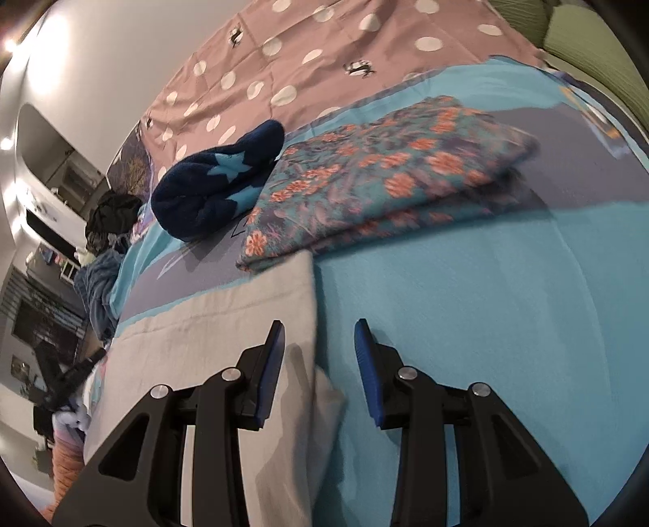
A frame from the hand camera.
How far from the camera would you say the point at (233, 236) is?
[A] 20.4 inches
[B] 10.0 inches
Answer: B
Please compare the point at (140, 141) and the point at (237, 244) and say which is nearer to the camera.
[A] the point at (237, 244)
[B] the point at (140, 141)
Answer: A
Can you estimate how far the point at (323, 328) is from the point at (303, 150)?
[A] 8.3 inches
[B] 5.5 inches
Answer: A
distance from camera to the point at (323, 328)?
[A] 8.3 inches
[B] 5.5 inches
Answer: B
